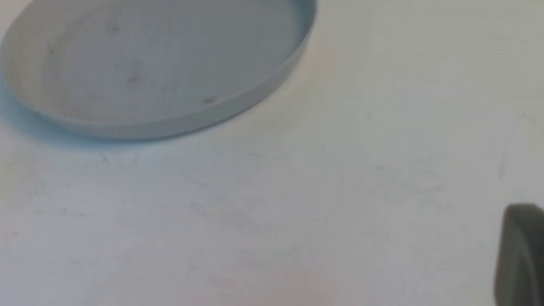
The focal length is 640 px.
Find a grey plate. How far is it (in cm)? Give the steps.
Location: (161, 37)
Edge pixels: (5, 81), (316, 3)
Span in pixels = √((316 - 5)² + (81 - 3)²) = 321 px
Real span ≈ 18.2 cm
Depth = focal length × real span / span in pixels = 640 × 18.2 / 321 = 36.3 cm
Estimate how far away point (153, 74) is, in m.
0.370
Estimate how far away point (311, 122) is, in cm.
33.2
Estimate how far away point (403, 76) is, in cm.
35.2
